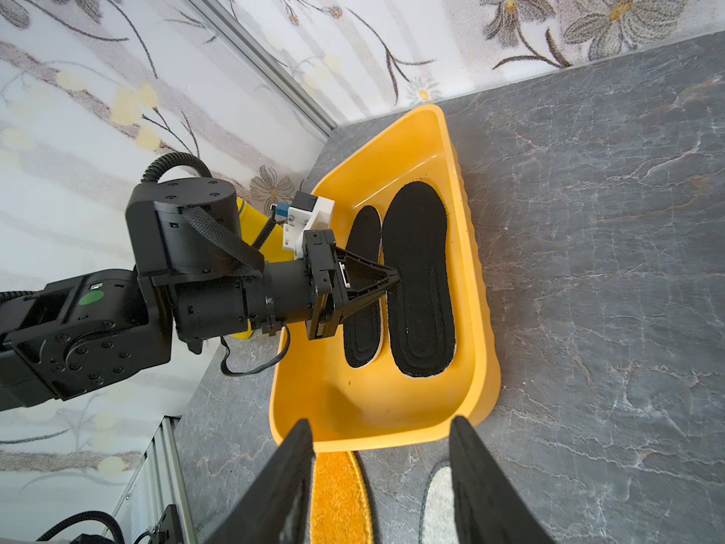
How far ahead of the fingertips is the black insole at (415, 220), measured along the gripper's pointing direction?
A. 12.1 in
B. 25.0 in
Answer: A
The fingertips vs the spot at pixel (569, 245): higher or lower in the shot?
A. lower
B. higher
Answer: A
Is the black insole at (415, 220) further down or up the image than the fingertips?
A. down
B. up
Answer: B
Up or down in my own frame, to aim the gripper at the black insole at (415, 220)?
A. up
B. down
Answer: B
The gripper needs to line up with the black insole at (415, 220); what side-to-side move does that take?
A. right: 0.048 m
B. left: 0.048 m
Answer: A
